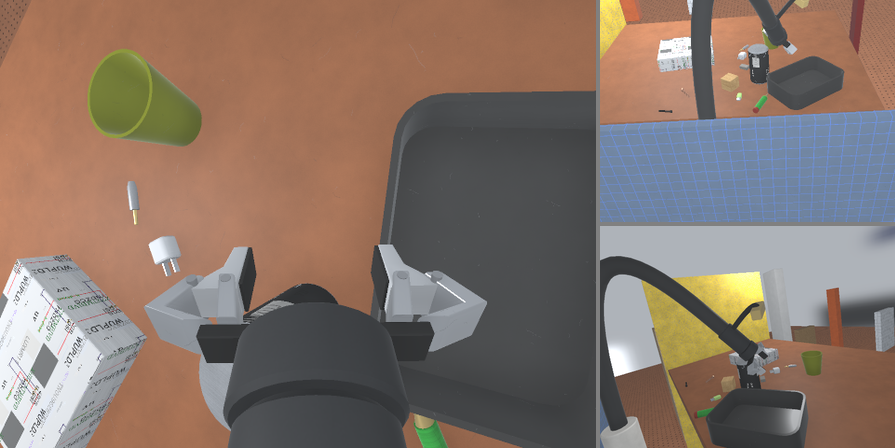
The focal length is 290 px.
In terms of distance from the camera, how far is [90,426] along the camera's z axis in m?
0.362

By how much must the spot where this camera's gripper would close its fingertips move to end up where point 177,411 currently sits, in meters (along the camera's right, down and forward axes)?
(-0.145, 0.194, 0.182)

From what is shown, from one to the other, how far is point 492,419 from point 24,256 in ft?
1.909

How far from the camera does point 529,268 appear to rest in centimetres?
21.0

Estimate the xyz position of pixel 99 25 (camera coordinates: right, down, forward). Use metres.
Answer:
(-0.251, -0.252, 0.374)

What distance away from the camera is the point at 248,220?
0.981 ft

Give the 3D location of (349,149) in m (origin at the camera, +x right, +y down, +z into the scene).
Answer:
(0.049, -0.069, 0.262)

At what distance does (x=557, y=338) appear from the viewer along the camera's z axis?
0.205 m

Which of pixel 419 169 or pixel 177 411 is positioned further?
pixel 177 411

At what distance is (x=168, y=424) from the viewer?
33.8cm

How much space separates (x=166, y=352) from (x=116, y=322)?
0.223 ft

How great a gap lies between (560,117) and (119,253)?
1.467 ft

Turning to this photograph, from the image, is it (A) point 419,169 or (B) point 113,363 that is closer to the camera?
(A) point 419,169

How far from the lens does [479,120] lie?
20.9 cm

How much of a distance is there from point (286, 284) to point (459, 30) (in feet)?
0.875

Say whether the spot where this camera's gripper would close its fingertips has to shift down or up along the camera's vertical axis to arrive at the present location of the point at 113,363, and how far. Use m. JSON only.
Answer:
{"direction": "down", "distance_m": 0.132}

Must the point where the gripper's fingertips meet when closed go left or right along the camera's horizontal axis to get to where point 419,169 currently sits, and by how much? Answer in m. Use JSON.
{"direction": "right", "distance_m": 0.095}

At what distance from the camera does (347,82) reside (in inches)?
10.31

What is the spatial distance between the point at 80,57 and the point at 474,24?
0.459 m

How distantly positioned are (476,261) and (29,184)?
0.569 m

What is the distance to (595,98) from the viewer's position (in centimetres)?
15.7

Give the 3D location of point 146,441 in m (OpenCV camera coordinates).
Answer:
(-0.179, 0.258, 0.350)

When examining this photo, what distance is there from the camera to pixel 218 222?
0.312 meters
